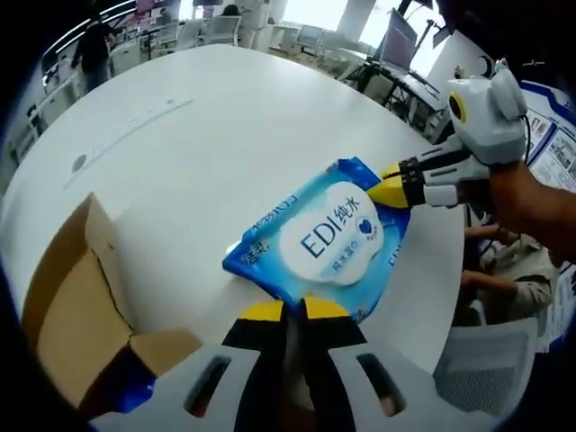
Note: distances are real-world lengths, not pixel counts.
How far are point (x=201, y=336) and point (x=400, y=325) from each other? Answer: Best guess: 19.5 cm.
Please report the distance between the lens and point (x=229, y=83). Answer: The depth is 32.9 cm.
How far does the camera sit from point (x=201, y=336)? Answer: 11.6 cm.
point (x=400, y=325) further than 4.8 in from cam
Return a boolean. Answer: true
